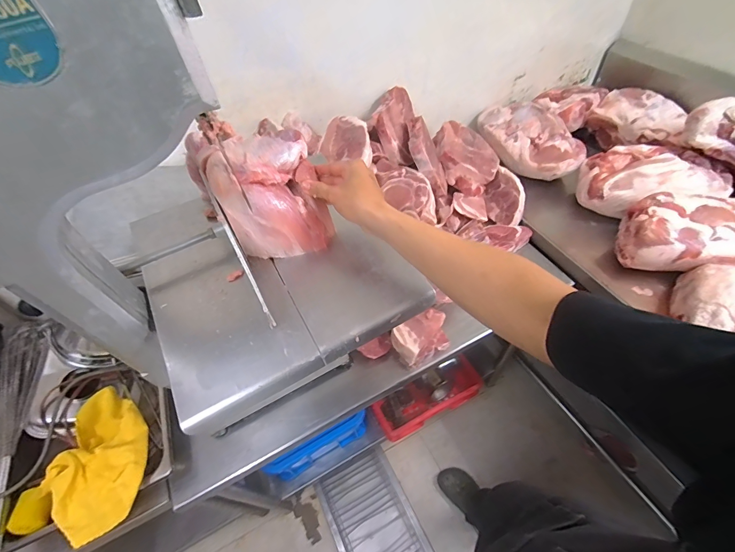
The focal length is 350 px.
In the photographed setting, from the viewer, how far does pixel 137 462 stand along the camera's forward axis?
665 mm

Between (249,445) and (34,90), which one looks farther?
(249,445)

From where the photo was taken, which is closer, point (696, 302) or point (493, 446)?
point (696, 302)

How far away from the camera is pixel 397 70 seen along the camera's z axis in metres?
0.974

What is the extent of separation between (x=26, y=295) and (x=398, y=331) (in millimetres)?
623

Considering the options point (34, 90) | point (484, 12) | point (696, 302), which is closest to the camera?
point (34, 90)

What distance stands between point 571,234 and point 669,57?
31.65 inches

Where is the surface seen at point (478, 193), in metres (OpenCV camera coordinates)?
(0.329, -0.242, 1.034)

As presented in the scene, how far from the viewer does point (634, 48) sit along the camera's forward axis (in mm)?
1289

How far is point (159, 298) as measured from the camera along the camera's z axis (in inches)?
21.22

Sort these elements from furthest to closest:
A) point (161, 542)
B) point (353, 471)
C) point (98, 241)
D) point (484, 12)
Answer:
point (353, 471)
point (161, 542)
point (484, 12)
point (98, 241)

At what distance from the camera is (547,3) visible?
1124 mm

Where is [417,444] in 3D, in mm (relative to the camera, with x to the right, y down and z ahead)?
(221, 745, 1547)

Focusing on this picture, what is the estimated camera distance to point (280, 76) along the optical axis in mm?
846

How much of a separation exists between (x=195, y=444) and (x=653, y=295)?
1.142m

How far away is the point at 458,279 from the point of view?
1.341 feet

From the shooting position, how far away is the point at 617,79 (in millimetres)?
1414

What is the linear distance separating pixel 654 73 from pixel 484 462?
1.686m

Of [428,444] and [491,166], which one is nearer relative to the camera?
[491,166]

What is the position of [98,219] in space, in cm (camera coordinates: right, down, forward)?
(-50.1, -10.6, 65.2)

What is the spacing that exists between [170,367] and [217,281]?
14.2 cm

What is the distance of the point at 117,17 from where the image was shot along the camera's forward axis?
265mm

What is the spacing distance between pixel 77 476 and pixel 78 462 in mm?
24
